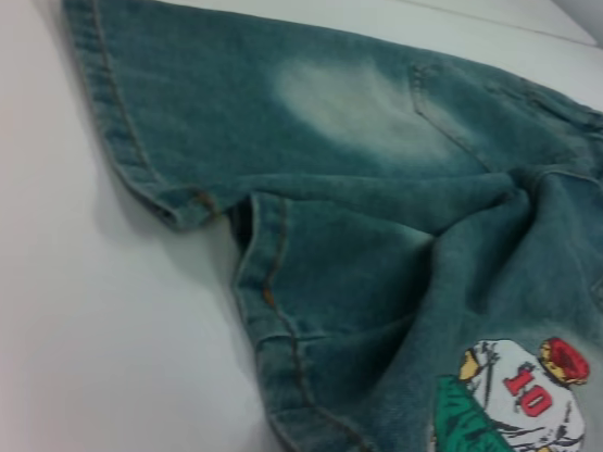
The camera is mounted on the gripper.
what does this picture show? a faded blue-green denim garment with a colorful printed figure on it, lying on a white surface.
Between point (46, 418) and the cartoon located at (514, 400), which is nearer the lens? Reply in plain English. Pretty sure it's point (46, 418).
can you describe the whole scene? a piece of denim clothing is spread out and a bit rumpled on a plain white surface. it has faded patches and orange-brown stitching along the hems, and a colorful cartoon-like print in white, red, green and yellow sits near the bottom right.
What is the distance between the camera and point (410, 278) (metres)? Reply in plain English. It's 0.316 meters away.
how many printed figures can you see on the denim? there's one printed figure.
